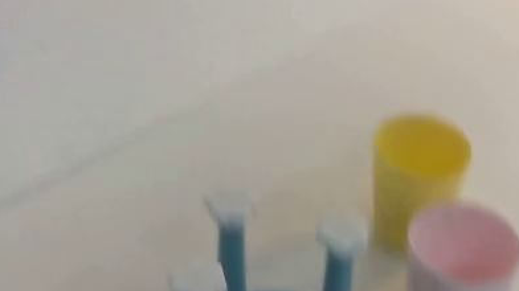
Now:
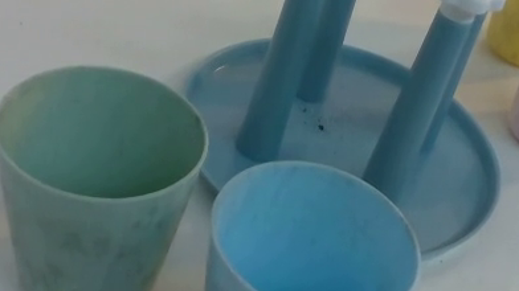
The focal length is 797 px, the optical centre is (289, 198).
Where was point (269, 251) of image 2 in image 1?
out of view
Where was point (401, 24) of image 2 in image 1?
[299, 249]
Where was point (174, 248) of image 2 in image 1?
out of view
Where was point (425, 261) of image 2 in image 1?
out of view
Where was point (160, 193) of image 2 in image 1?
out of view
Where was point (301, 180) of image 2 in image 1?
out of view
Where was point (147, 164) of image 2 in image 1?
out of view
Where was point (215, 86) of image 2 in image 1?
out of view
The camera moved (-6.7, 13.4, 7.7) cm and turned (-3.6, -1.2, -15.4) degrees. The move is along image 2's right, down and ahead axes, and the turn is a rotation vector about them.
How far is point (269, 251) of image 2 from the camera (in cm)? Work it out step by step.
Same point in image 1: out of view, so can't triangulate
Depth: about 33.4 cm
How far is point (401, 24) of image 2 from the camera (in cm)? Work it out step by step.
Same point in image 1: (299, 249)
Lens distortion: small
Without the rotation = (299, 249) rotated by (3.6, 1.2, 15.4) degrees = (308, 203)
Disparity in y = 203 - 24 = 179 px
Pixels from centre = 203 - 198 = 5 px
Depth = (focal length * move down - pixels from centre * move ahead) / disparity = (797 * 13.4 - 5 * 7.7) / 179 = (10679.8 - 38.5) / 179 = 10641.3 / 179 = 59.4 cm
